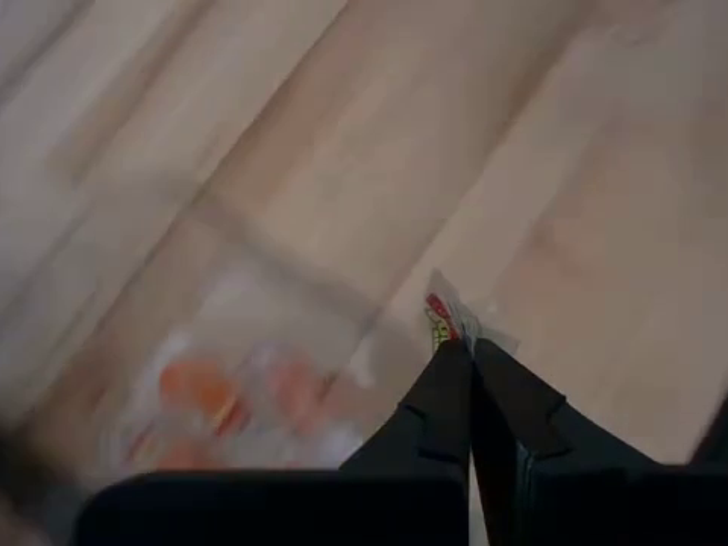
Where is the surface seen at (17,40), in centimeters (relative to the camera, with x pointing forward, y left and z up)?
(34.5, 22.5, 15.2)

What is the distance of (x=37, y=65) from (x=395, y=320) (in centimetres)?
28.6

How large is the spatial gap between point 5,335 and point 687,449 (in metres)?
0.41

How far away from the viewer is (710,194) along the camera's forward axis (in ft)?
0.95

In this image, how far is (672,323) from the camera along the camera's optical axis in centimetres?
28.1

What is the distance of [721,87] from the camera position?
30.2 centimetres

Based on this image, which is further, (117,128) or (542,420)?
(117,128)

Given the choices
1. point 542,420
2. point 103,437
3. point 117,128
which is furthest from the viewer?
point 117,128

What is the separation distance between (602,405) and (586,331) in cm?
4.5

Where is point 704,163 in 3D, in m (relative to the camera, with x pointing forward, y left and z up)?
(0.295, -0.220, 0.071)

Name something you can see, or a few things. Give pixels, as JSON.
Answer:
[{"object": "pale sweet", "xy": [446, 316]}]

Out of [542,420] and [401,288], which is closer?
[542,420]

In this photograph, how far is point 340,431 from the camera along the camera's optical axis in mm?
287

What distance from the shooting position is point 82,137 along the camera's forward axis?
0.33 m

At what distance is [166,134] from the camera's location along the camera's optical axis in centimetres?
32.6

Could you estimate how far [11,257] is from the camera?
1.051 ft

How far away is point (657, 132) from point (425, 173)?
0.15 metres

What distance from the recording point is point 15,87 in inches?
13.37
